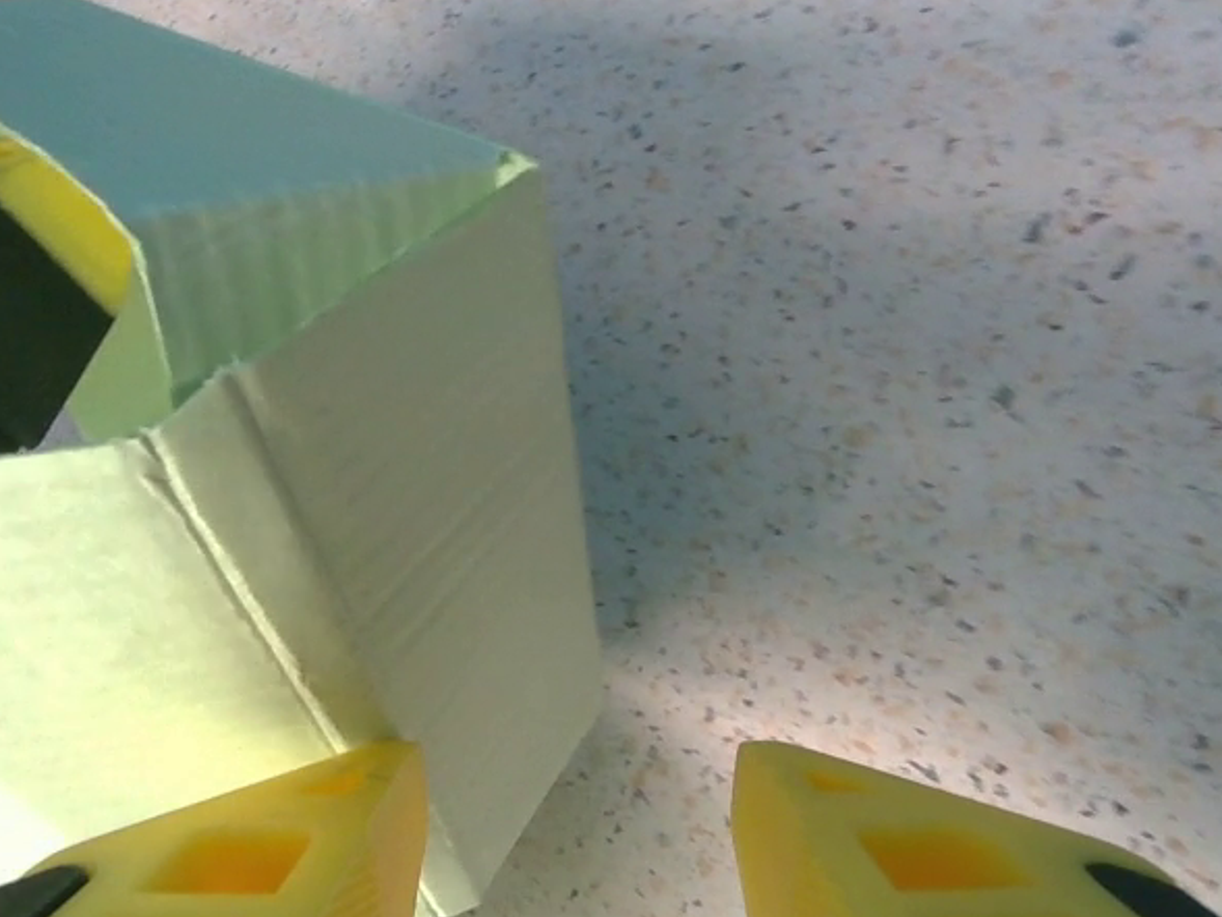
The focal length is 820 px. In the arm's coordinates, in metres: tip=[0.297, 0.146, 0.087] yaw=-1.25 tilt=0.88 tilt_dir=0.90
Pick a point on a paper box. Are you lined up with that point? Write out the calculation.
Paper box: pixel (306, 548)
Where the gripper would land if it went straight down: (800, 737)
Error right in the image ≈ -0.007 m
Error up in the image ≈ 0.023 m
Image right, in the arm's axes = (cos(yaw), sin(yaw)) = (cos(-1.25), sin(-1.25)) = (0.315, -0.949)
Image up, in the arm's axes = (-sin(yaw), cos(yaw)) = (0.949, 0.315)
Move = error right × image right + error up × image up = -0.007 × (0.315, -0.949) + 0.023 × (0.949, 0.315) = (0.020, 0.014) m
New position = tip + move = (0.297, 0.146) + (0.020, 0.014) = (0.317, 0.160) m
Length of the move = √(0.020² + 0.014²) = 0.024 m
Lined up (within 0.02 m)? 0.024 ≥ 0.02, so no
